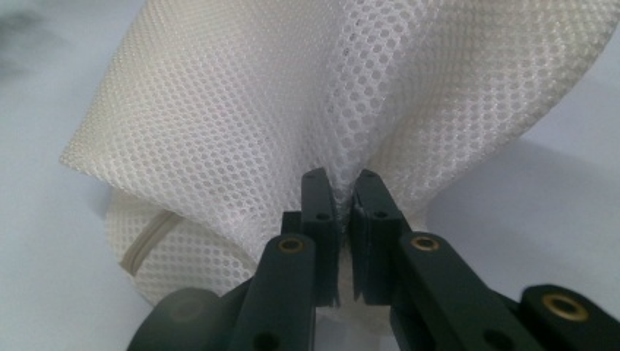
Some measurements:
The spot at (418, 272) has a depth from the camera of six centimetres.
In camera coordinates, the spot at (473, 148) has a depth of twelve centimetres.
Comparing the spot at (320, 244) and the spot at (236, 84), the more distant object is the spot at (236, 84).
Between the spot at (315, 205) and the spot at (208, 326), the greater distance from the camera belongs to the spot at (315, 205).
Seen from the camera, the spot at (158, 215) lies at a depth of sixteen centimetres.
